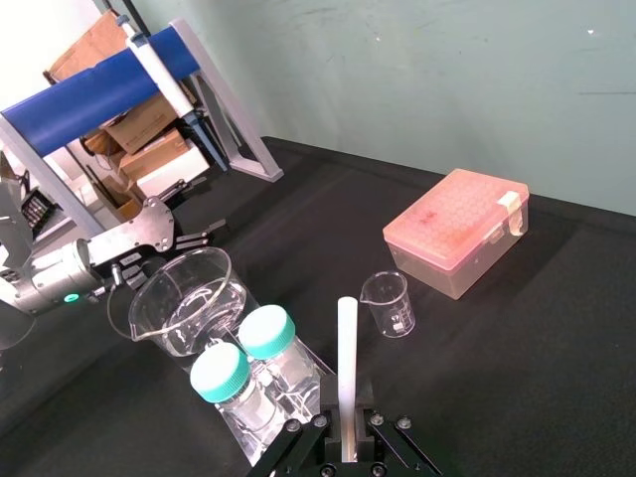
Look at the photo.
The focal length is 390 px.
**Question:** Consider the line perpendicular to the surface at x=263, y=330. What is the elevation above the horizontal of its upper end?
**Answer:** About 87 degrees

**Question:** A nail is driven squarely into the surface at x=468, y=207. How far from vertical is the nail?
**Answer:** About 1 degree

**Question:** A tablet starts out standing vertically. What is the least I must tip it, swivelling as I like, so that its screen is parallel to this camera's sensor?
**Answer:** About 35 degrees

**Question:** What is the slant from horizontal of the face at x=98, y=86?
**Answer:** About 80 degrees

